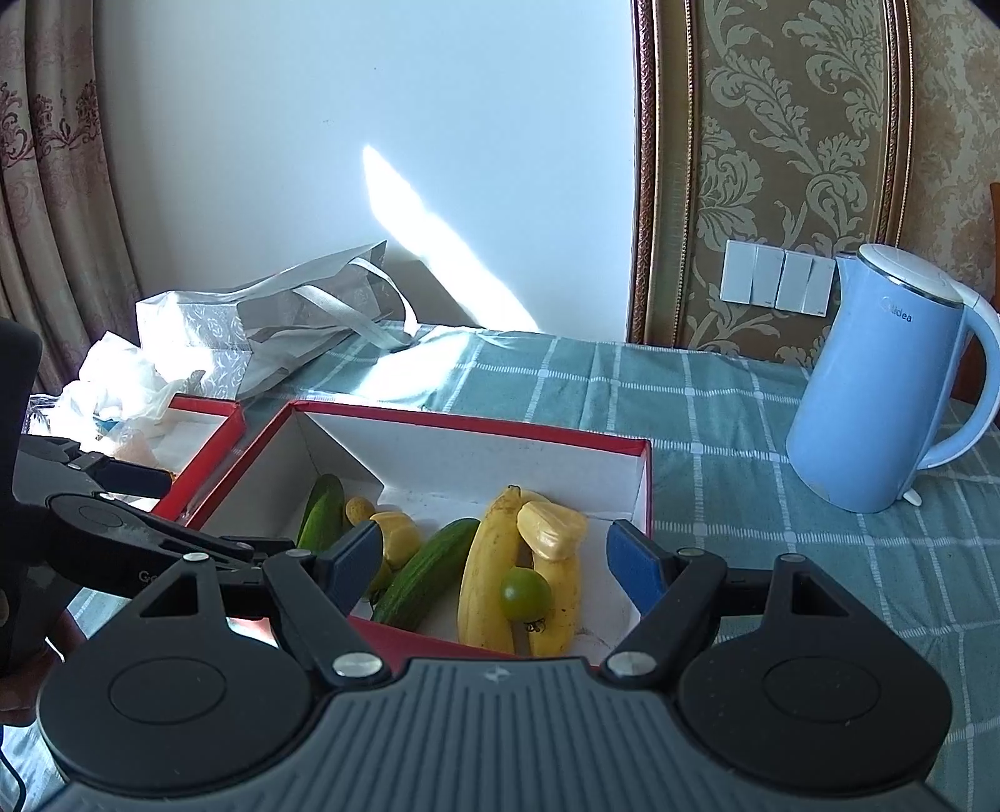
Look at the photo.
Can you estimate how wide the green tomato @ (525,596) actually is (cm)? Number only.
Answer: 3.1
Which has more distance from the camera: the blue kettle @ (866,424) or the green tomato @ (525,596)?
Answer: blue kettle
